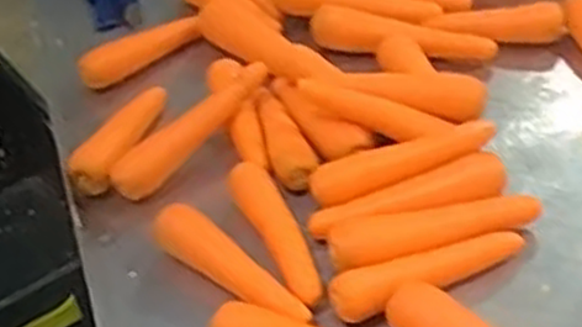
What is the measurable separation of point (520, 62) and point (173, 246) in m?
0.415

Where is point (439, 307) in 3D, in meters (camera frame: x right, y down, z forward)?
(0.107, 0.105, 0.645)

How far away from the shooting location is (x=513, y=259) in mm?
723

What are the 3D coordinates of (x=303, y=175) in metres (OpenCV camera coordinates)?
(0.012, 0.011, 0.791)

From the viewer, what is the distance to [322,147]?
2.682 feet

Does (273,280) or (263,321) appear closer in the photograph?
(263,321)

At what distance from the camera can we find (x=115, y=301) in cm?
76.1

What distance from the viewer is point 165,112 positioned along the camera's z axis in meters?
0.918

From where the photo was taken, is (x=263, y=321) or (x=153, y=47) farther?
(x=153, y=47)

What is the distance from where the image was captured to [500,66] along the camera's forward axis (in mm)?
924

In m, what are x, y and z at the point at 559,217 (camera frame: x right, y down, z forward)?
(0.229, 0.046, 0.755)

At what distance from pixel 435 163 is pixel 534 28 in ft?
0.847

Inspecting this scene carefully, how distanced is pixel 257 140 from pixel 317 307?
20.9cm

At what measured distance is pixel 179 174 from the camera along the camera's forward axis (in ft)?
2.770

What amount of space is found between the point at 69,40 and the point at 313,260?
0.469 meters

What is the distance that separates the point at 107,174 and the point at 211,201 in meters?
0.097

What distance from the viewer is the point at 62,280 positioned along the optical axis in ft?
3.720

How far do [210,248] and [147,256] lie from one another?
0.070 meters

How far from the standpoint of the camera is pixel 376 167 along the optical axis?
77.3cm

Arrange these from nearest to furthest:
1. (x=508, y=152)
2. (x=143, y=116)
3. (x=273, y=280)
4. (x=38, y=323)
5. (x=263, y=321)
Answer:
(x=263, y=321) < (x=273, y=280) < (x=508, y=152) < (x=143, y=116) < (x=38, y=323)

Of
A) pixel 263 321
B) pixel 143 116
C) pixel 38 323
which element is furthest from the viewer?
pixel 38 323

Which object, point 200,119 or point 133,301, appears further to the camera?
point 200,119

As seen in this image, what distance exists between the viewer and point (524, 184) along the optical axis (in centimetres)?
78.6
